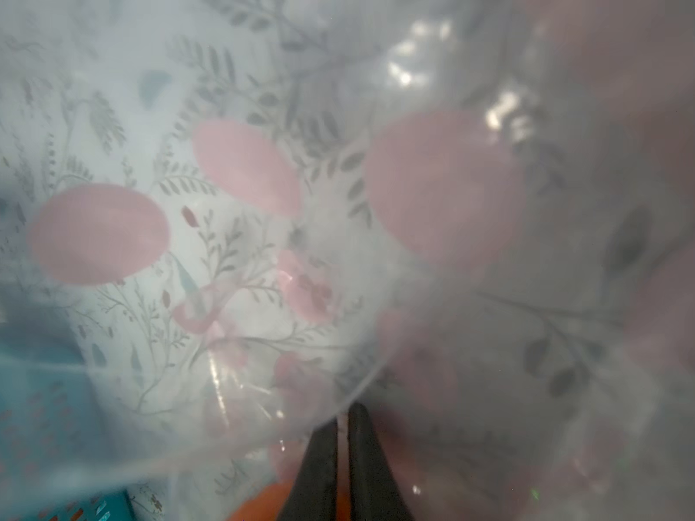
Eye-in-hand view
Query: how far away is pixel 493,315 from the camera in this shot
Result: 2.8 inches
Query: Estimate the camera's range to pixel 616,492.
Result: 2.7 inches
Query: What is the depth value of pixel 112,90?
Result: 5.0 inches
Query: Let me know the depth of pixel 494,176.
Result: 2.5 inches
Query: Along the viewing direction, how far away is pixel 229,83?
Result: 3.7 inches
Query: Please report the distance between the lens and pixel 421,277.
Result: 3.1 inches
